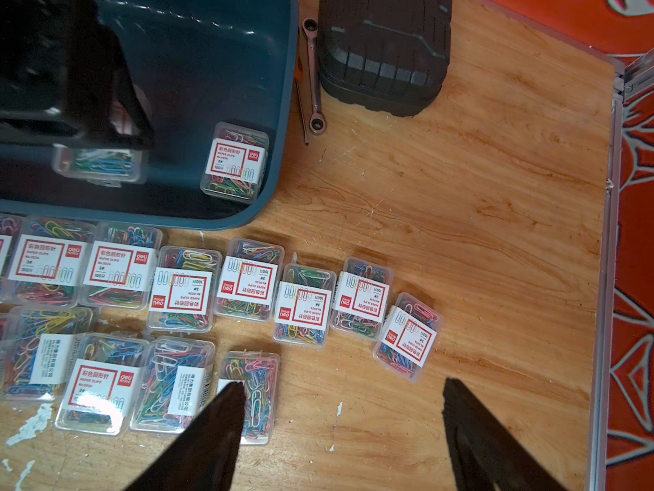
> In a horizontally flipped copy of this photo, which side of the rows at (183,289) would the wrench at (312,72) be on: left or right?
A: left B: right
A
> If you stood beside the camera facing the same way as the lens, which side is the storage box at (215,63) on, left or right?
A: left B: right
A
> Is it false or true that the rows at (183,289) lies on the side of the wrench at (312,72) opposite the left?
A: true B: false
B
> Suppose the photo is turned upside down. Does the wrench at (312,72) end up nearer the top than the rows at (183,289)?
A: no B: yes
A
